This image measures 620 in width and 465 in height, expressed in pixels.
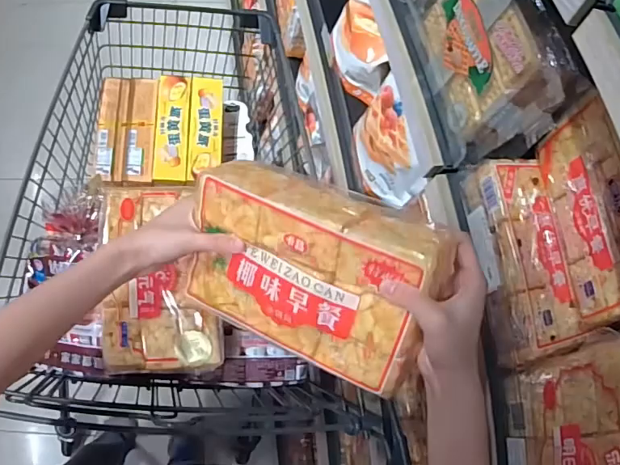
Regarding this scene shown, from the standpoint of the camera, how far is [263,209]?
412 mm

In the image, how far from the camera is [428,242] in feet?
1.210

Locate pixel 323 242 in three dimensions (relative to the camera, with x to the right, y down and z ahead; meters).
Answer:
(0.011, 0.008, 0.387)

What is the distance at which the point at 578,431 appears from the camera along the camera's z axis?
393mm

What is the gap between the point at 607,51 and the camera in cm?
32.5

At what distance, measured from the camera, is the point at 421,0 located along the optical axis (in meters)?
0.640

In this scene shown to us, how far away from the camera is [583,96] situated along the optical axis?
0.472 meters

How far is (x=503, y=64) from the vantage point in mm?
506

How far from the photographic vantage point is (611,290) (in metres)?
0.459

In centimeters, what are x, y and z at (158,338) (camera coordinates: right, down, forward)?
(-16.9, 12.7, 54.6)

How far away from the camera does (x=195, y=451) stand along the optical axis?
1.204m
